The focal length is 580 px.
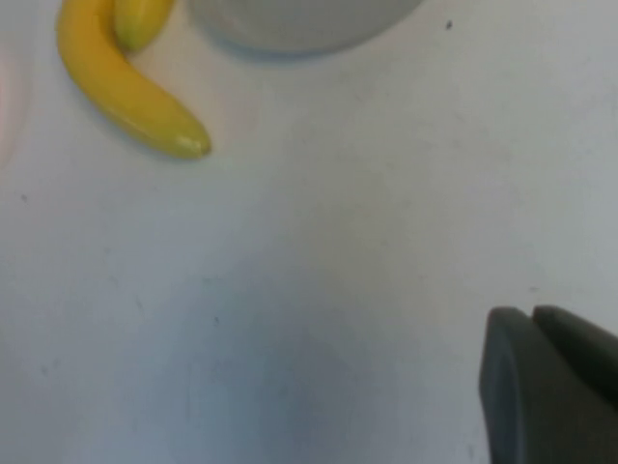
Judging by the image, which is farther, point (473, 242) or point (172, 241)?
point (172, 241)

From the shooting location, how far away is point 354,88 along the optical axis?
31.1cm

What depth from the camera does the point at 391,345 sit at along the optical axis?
0.905ft

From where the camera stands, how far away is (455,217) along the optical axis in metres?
0.277

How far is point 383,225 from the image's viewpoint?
0.948 feet

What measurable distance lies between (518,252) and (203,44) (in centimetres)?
22.2

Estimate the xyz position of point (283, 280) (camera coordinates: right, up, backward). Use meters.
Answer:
(-0.009, -0.022, -0.304)

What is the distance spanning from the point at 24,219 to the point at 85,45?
118 mm

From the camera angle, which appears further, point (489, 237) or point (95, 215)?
point (95, 215)

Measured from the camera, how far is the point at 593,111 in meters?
0.263

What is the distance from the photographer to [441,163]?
0.284 m

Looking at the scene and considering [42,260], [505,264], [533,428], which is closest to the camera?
[533,428]

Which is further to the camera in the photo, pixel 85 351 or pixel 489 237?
pixel 85 351

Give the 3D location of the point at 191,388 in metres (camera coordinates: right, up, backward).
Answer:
(-0.058, -0.080, -0.311)

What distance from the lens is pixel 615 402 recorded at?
0.081 meters

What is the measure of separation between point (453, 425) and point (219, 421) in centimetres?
11.8

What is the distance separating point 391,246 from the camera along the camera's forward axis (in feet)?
0.936

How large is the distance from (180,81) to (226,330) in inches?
6.16

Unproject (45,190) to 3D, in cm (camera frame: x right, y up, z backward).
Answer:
(-16.5, 3.1, -38.0)

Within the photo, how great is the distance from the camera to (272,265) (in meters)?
0.308

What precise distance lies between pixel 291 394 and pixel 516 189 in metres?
0.146

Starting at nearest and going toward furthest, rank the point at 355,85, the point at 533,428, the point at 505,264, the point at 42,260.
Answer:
the point at 533,428
the point at 505,264
the point at 355,85
the point at 42,260

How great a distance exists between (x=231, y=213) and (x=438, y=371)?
0.139m
